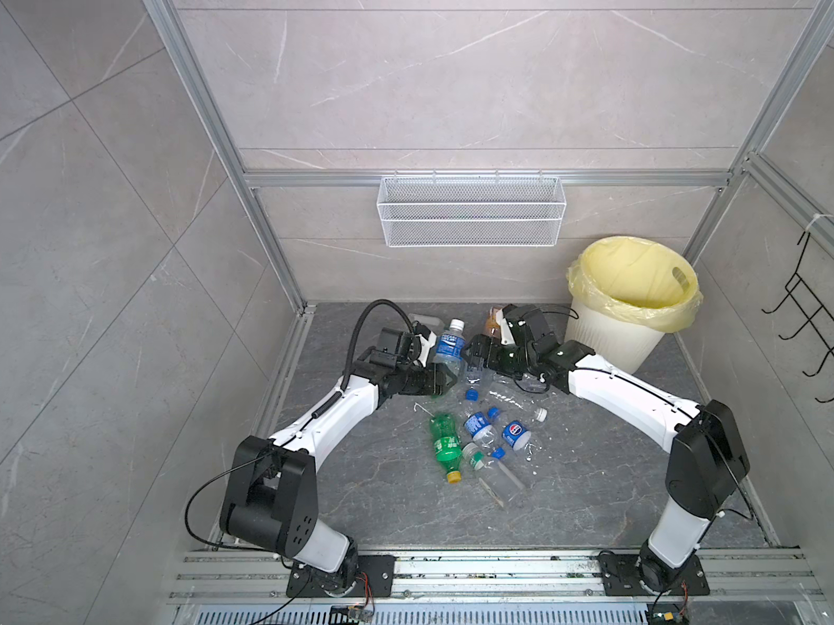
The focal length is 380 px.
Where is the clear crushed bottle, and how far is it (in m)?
(515, 402), 0.947 m
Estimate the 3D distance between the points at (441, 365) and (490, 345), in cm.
11.6
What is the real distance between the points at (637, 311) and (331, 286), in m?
0.907
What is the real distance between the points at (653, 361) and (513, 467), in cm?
52.0
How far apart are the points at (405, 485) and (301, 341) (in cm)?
56.9
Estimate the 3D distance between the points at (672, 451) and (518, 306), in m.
0.801
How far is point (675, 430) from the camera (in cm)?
47.9
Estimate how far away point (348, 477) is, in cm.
87.8
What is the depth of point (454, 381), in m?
0.853
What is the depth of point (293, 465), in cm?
43.7
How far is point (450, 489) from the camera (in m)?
0.862
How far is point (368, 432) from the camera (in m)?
0.951
